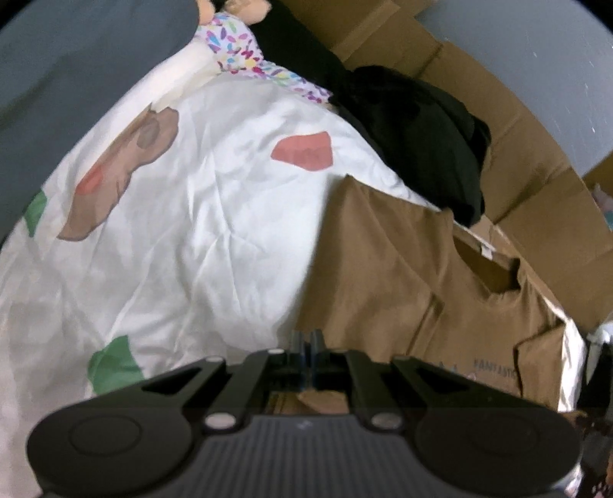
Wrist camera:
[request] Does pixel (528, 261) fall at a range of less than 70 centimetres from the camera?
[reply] Yes
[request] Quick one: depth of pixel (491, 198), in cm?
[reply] It's 44.7 centimetres away.
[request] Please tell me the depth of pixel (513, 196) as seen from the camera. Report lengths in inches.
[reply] It's about 16.3 inches away.
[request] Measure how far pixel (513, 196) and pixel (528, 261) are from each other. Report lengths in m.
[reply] Roughly 0.158 metres in a straight line.
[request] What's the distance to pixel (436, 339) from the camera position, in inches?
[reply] Maybe 11.6 inches.
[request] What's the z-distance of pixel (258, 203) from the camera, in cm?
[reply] It's about 25.1 centimetres away.
